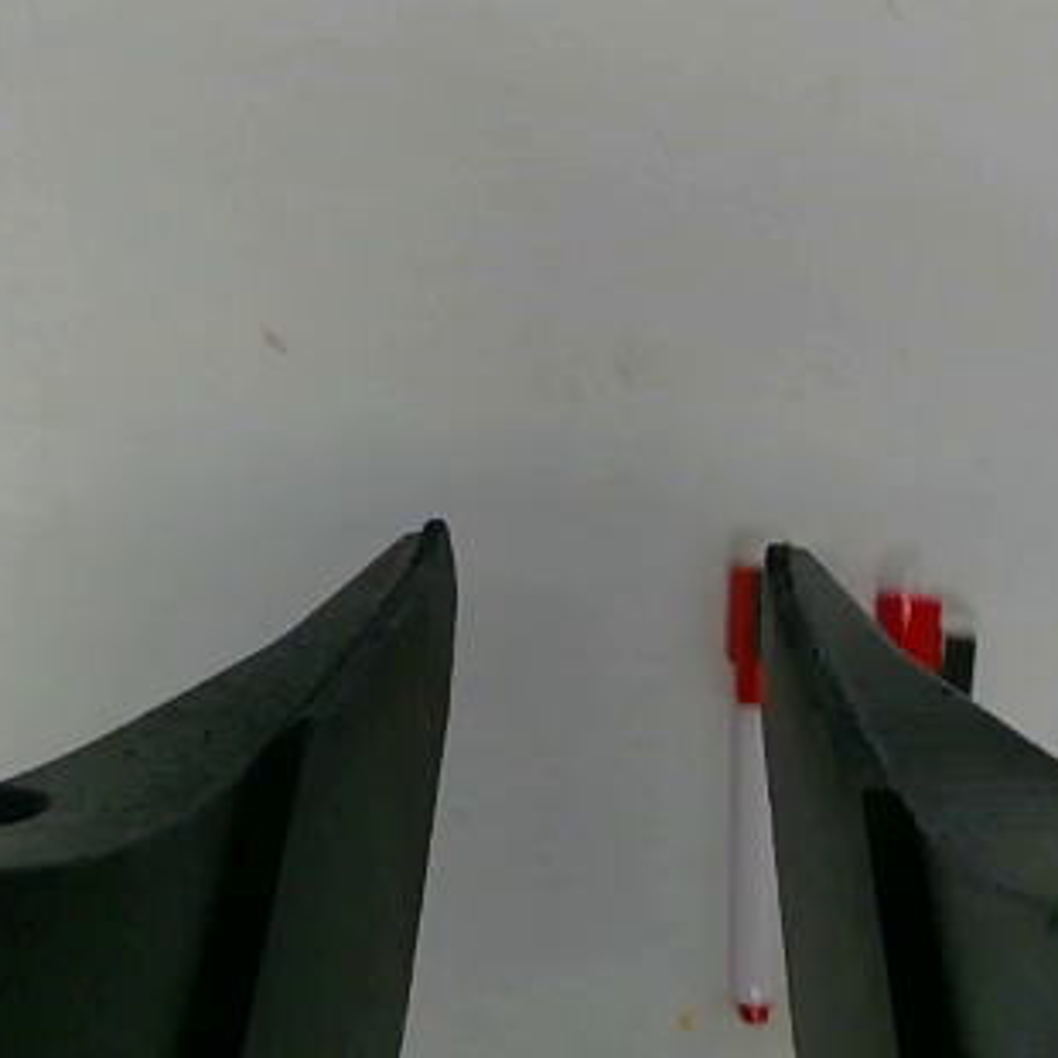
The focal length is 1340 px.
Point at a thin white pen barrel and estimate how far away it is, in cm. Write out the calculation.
Position in the image: (755, 947)
Endpoints: (755, 708), (755, 1018)
Size in the image = 1018 − 708 = 310 px
Actual size ≈ 7.2 cm
Distance from the camera = focal length × actual size / size in the image = 1340 × 7.2 / 310 = 31.1 cm
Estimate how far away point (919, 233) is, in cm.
34.8
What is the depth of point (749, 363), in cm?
32.4
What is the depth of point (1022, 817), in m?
0.076
